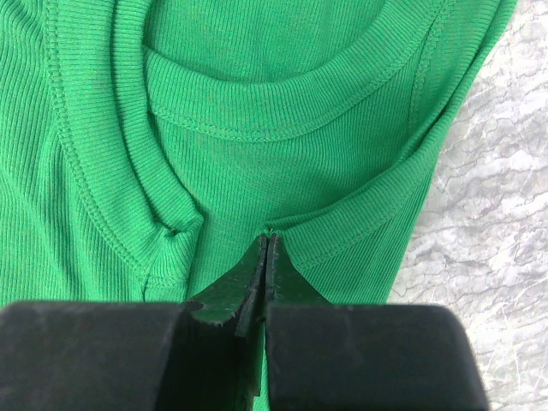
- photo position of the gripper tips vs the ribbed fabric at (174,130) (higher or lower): Lower.
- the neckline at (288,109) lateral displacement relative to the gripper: Right: 0.8 cm.
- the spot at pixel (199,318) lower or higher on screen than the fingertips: Lower.
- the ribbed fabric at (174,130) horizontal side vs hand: Left.
